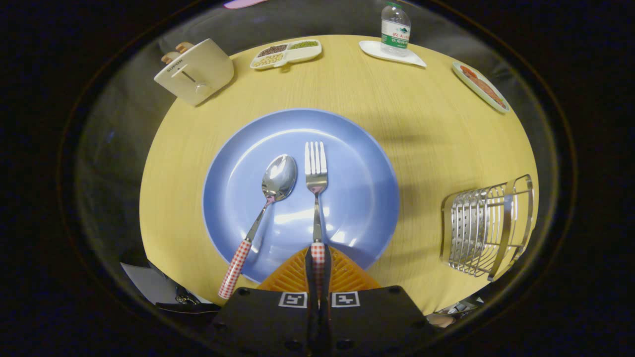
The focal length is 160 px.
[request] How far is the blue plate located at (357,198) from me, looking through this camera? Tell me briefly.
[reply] About 15.5 cm from the camera.
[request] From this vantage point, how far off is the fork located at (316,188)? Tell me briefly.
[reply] 16.0 cm, roughly.
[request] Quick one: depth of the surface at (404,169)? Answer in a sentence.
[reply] It's about 16.4 cm away.
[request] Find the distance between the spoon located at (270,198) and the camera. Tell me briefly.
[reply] Around 16.5 cm.
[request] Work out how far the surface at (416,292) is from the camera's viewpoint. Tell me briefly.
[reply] 12.3 cm or so.
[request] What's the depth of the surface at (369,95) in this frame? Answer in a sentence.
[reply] The depth is 19.3 cm.
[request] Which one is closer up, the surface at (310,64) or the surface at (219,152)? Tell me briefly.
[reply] The surface at (219,152).
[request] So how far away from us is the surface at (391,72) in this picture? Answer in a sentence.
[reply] It's roughly 20.2 cm from the lens.
